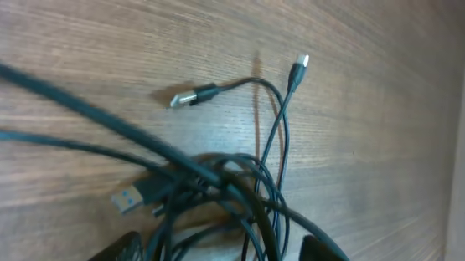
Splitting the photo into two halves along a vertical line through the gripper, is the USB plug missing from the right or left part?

right

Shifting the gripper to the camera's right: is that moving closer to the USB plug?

no

